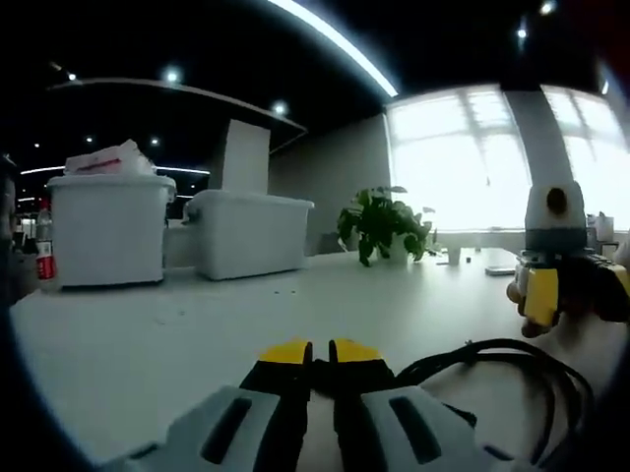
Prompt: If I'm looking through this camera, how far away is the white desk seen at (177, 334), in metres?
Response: approximately 0.190 metres

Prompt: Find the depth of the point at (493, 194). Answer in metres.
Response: approximately 1.583 metres

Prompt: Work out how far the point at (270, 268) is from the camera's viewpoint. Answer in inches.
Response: approximately 24.6 inches

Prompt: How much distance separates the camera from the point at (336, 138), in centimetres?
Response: approximately 303.0 centimetres

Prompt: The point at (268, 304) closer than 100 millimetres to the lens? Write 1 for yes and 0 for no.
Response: 0

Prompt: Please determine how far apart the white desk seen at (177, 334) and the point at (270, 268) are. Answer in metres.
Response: approximately 0.437 metres

